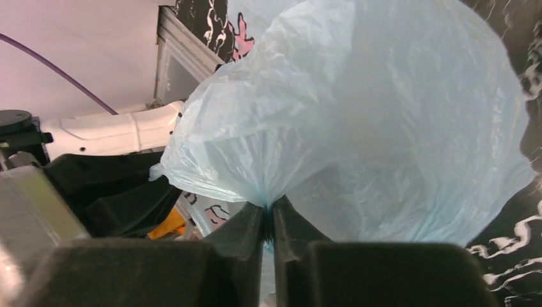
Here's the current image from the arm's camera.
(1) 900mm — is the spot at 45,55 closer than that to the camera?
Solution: yep
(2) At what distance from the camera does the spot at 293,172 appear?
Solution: 129mm
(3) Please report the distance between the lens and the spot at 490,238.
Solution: 353mm
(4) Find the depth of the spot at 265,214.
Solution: 109mm
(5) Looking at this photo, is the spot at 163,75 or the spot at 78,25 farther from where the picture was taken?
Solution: the spot at 163,75
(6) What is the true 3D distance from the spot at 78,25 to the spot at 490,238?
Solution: 792mm
